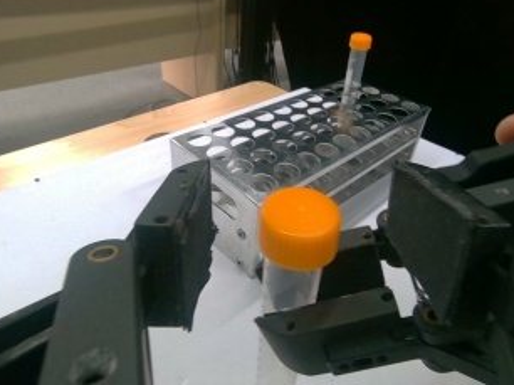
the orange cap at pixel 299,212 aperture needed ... 2.0 cm
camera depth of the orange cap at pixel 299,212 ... 9.3 cm
